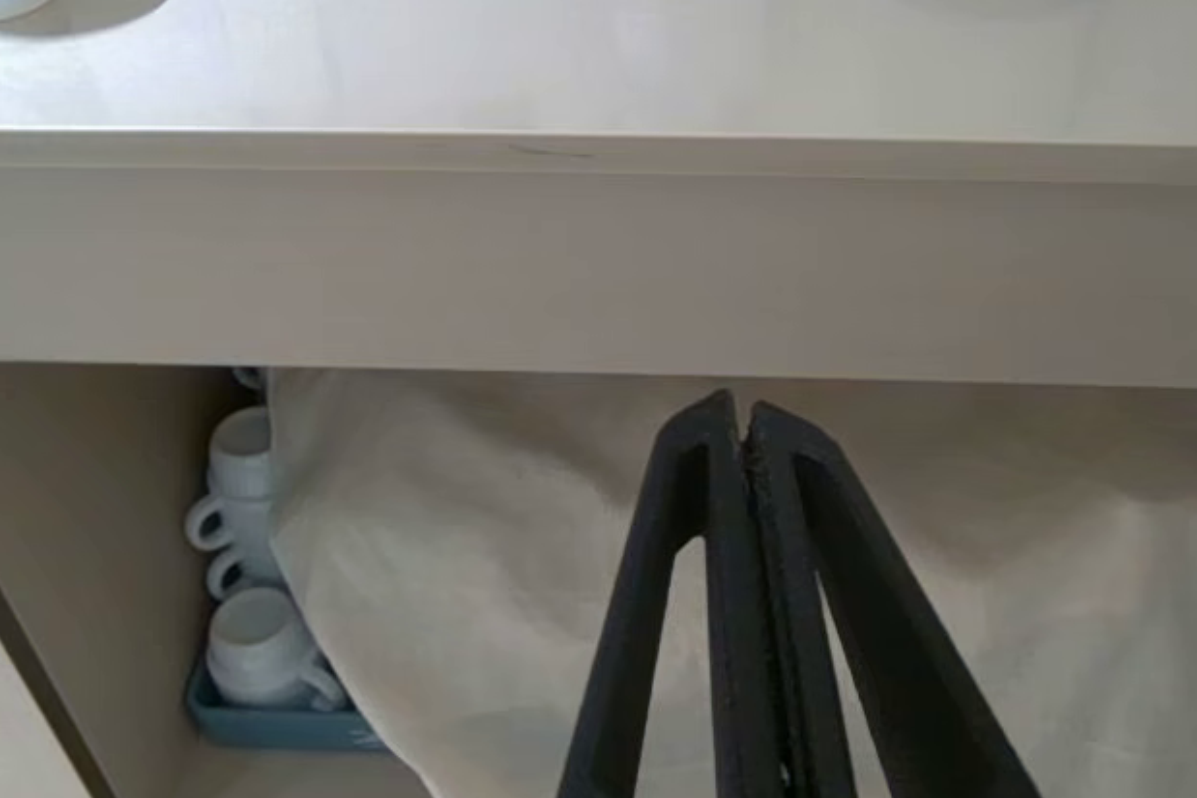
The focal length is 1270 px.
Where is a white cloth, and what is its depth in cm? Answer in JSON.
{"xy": [1186, 549], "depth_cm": 69.5}
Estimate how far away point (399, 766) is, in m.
0.83
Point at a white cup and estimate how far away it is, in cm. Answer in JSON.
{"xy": [267, 669], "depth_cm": 82.4}
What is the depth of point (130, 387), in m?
0.76
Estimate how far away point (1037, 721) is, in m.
0.73
